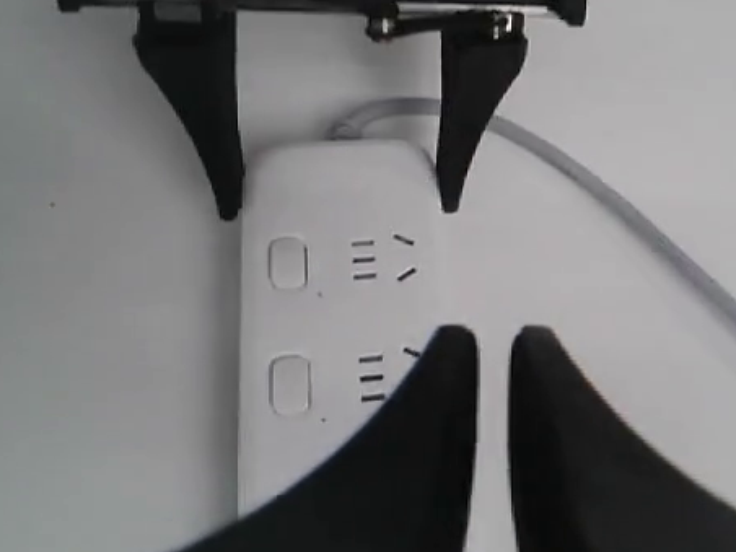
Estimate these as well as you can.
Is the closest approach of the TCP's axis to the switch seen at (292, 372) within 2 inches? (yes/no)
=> no
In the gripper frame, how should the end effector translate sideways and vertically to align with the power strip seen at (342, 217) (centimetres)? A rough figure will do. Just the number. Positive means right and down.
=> -5, 3
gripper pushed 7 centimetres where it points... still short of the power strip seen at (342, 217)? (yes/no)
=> yes
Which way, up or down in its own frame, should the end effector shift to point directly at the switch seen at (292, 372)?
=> down
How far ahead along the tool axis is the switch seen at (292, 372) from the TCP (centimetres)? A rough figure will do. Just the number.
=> 12
